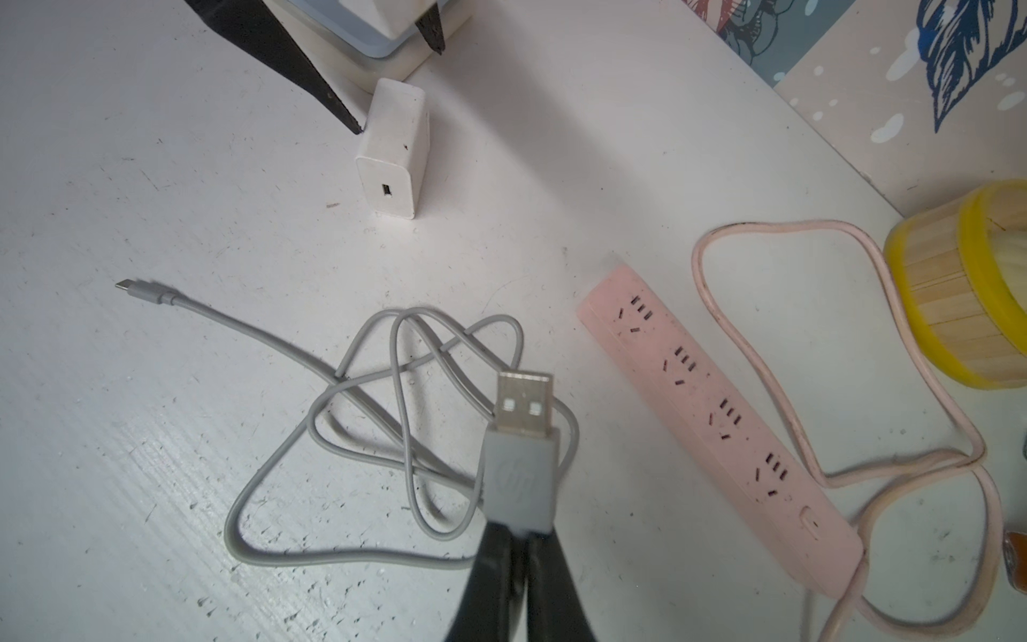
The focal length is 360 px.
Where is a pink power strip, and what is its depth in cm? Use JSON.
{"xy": [700, 406], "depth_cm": 23.0}
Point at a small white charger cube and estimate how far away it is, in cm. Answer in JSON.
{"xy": [393, 145], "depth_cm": 20.8}
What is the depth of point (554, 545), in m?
0.078
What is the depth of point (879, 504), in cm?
26.2
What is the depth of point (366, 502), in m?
0.203
